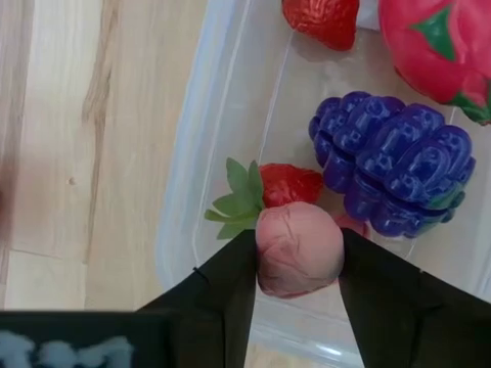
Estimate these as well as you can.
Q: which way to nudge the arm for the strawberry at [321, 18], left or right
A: right
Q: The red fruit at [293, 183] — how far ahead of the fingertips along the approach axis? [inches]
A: Something like 1.2 in.
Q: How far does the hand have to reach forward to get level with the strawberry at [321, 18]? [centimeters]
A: Close to 4.8 cm.
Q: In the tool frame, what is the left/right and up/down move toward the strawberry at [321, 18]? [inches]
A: It's 0.5 in to the right and 2.8 in up.
